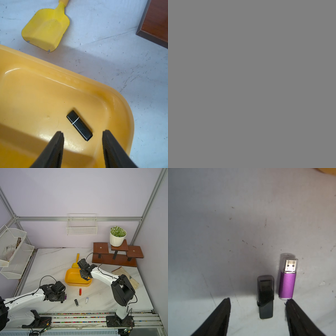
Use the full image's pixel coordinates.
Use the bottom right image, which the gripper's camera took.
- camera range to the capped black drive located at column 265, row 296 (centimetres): 10.9
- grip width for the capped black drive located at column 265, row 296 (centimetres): 1.9
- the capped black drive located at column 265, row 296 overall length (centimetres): 5.5
